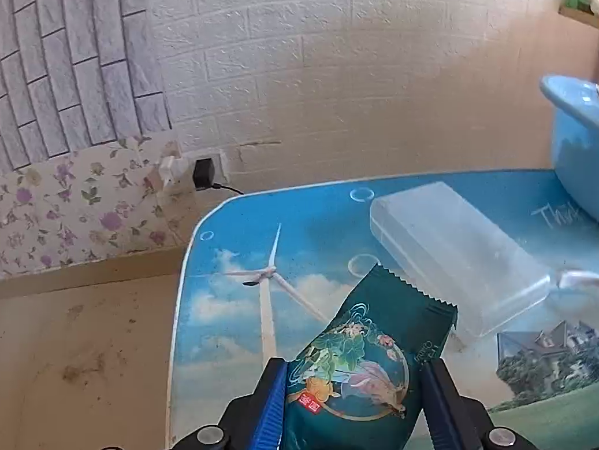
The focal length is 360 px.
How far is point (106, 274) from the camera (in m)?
0.904
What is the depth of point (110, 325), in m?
0.829
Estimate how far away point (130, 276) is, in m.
0.928
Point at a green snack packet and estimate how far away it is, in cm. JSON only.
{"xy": [352, 408], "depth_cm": 10.4}
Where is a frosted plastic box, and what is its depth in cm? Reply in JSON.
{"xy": [445, 246], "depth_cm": 19.4}
